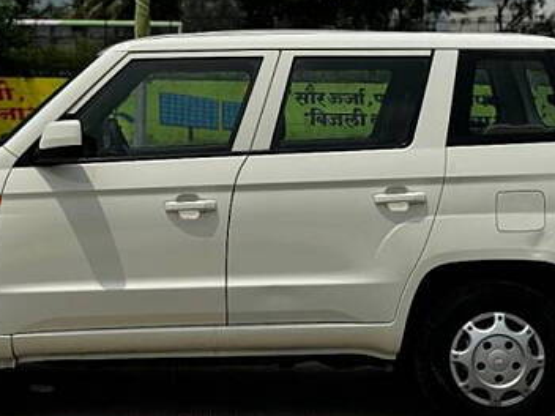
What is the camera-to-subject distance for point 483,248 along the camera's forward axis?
18.8 ft

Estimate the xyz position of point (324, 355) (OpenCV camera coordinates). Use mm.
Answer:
(212, 675, 5878)

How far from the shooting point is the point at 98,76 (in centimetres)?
575

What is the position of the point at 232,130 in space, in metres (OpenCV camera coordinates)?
(-0.20, -0.35, 5.76)

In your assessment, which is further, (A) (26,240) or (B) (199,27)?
(B) (199,27)

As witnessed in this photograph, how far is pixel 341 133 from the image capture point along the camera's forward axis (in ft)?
19.0

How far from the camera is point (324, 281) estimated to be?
18.7ft

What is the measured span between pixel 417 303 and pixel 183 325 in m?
1.07

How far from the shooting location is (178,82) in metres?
5.83

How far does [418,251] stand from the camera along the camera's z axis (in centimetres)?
572

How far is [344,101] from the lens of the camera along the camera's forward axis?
5.96 metres

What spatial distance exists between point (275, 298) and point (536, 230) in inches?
47.6

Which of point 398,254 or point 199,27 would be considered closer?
point 398,254

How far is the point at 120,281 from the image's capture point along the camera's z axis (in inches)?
223

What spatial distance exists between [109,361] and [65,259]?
1.74 feet

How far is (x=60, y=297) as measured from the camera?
5642 millimetres

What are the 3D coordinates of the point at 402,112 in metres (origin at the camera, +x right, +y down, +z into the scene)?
(0.57, -0.44, 5.83)

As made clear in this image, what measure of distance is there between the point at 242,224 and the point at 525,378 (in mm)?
1464

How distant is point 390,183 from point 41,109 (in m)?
1.61

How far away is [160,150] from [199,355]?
3.11 ft
